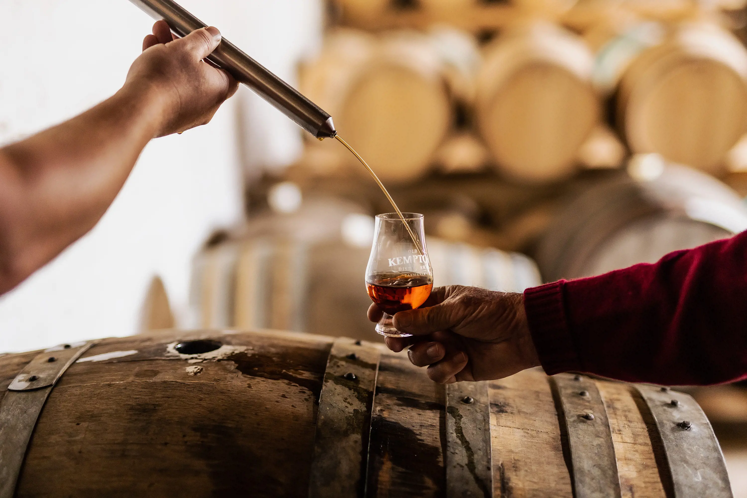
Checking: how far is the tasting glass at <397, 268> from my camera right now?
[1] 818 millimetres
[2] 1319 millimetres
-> 1
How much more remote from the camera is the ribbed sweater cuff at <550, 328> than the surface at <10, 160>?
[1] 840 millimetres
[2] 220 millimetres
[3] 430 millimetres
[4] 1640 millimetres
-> 2
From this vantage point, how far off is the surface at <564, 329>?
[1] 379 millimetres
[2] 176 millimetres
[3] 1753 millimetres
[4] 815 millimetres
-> 4
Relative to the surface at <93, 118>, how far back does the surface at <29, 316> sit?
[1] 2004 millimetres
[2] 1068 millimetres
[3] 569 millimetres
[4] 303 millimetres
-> 4
